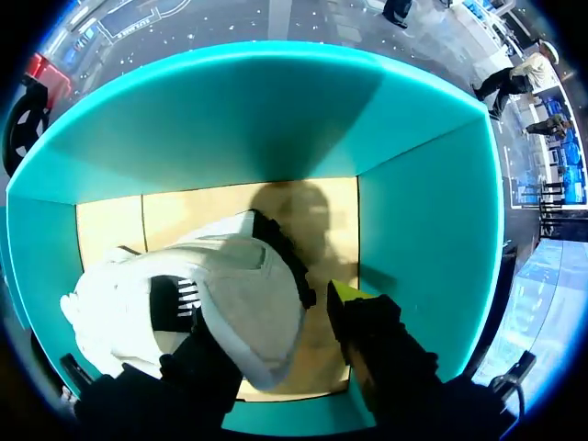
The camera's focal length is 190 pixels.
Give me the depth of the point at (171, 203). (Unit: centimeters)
15.1
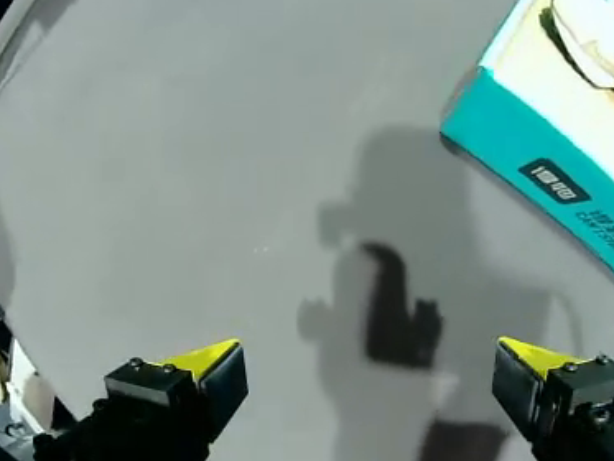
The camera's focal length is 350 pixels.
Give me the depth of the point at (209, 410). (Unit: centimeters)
9.1
